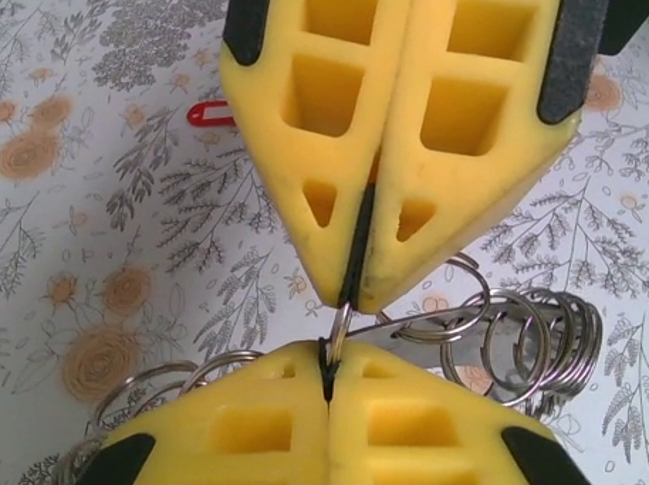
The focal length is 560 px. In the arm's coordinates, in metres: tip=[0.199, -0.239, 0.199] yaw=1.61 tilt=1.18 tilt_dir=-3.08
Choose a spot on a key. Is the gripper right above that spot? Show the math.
Key: at (206, 112)
Where the gripper would land: (327, 370)
Gap right in the picture ≈ -0.095 m
Gap up in the picture ≈ 0.257 m
Picture right, in the arm's axes = (cos(yaw), sin(yaw)) = (cos(1.61), sin(1.61)) = (-0.039, 0.999)
Picture up, in the arm's axes = (-sin(yaw), cos(yaw)) = (-0.999, -0.039)
Move = gap right · picture right + gap up · picture up = -0.095 · (-0.039, 0.999) + 0.257 · (-0.999, -0.039) = (-0.253, -0.105) m
Goal = tip + move = (0.199, -0.239) + (-0.253, -0.105) = (-0.054, -0.344) m
Distance to move = √((-0.253)² + (-0.105)²) = 0.274 m
Lined up (within 0.02 m)? 0.274 ≥ 0.02, so no
